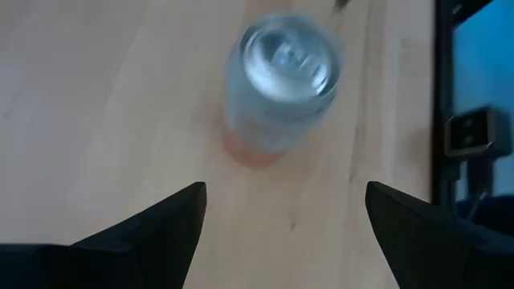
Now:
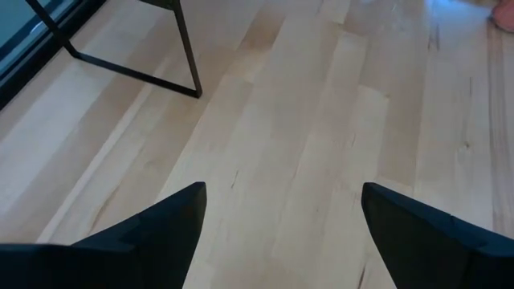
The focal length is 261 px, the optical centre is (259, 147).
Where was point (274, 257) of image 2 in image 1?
[71, 201]
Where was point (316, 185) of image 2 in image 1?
[138, 105]
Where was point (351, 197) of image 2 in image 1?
[187, 116]
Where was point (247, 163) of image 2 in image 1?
[35, 79]
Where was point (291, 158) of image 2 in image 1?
[104, 70]
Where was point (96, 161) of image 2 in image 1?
out of view
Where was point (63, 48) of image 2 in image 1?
out of view
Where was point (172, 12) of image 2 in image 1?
out of view
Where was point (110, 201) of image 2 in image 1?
out of view
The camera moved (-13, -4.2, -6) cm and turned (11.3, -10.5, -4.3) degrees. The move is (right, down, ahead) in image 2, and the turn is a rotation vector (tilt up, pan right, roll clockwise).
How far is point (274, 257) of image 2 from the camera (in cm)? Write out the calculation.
In image 1: (71, 201)
Lens distortion: small
With the camera's turn undone = (71, 201) rotated by (-11.3, 10.5, 4.3) degrees = (123, 236)
Disparity in x = 123 − 274 = -151 px
Pixels from centre = 123 − 259 = -136 px
Depth = (focal length × move right − pixels from centre × move ahead) ÷ disparity = (261 × (-13) − (-136) × (-6)) ÷ (-151) = (-3393 − 816) ÷ (-151) = -4209 ÷ (-151) = 27.9 cm
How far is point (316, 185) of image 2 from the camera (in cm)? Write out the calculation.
In image 1: (138, 105)
Lens distortion: small
With the camera's turn undone = (138, 105) rotated by (-11.3, 10.5, 4.3) degrees = (195, 151)
Disparity in x = 195 − 316 = -121 px
Pixels from centre = 195 − 259 = -64 px
Depth = (focal length × move right − pixels from centre × move ahead) ÷ disparity = (261 × (-13) − (-64) × (-6)) ÷ (-121) = (-3393 − 384) ÷ (-121) = -3777 ÷ (-121) = 31.2 cm
